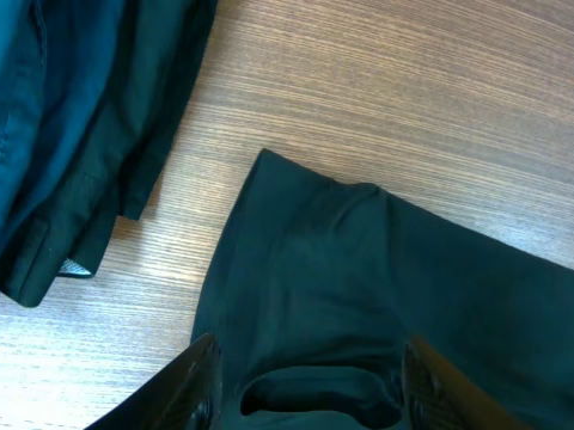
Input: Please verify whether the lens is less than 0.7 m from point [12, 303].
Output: yes
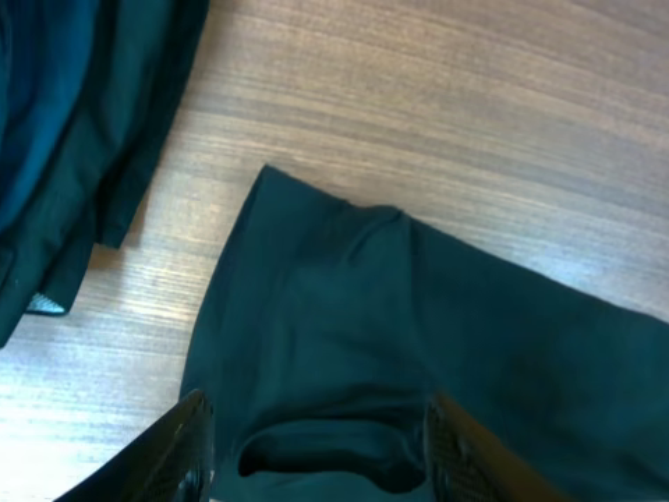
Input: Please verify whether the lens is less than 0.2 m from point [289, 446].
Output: no
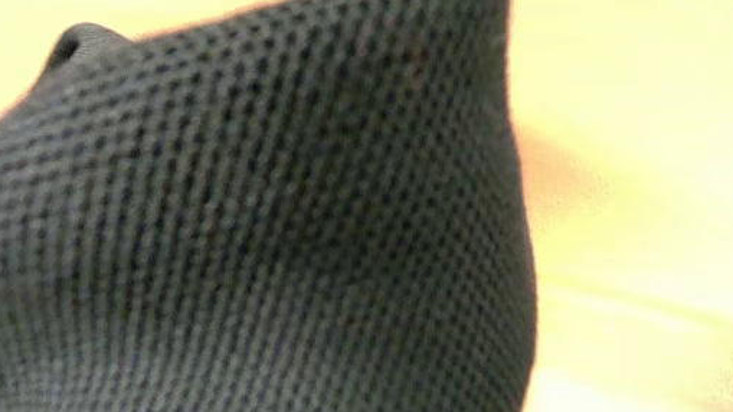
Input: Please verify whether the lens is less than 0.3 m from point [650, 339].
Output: no
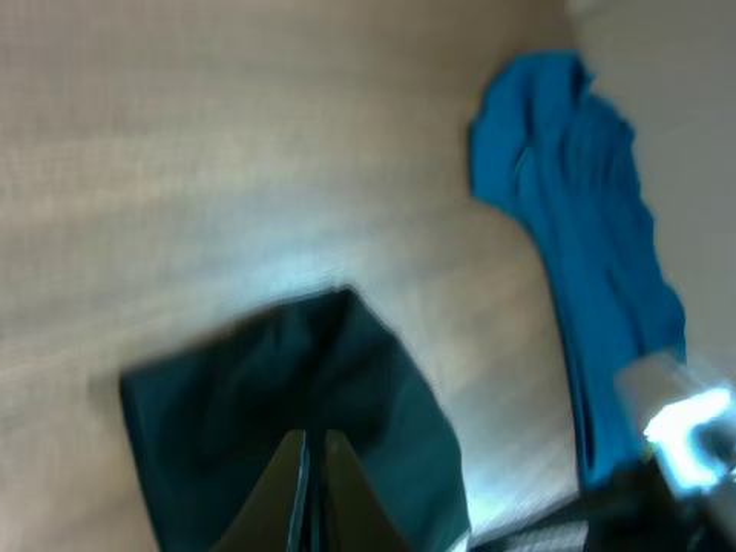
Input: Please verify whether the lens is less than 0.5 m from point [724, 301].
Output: no
